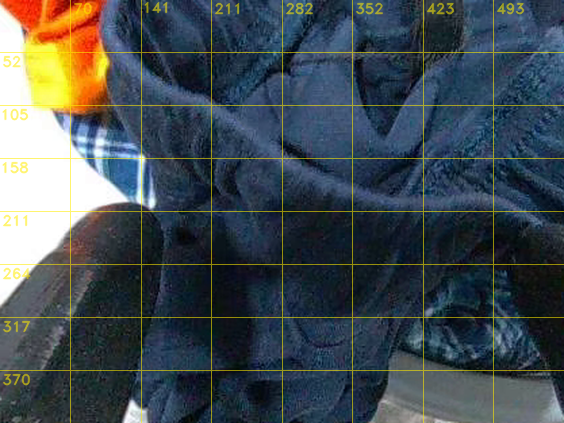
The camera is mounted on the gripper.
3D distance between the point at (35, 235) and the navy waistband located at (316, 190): 74.9 cm
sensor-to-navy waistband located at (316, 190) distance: 8.1 cm
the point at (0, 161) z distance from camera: 76.9 cm
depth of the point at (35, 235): 74.9 cm
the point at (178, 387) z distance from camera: 12.0 cm
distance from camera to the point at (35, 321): 6.4 cm
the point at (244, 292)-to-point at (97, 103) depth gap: 5.5 cm
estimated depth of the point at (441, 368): 18.3 cm
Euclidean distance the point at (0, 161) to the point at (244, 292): 76.6 cm
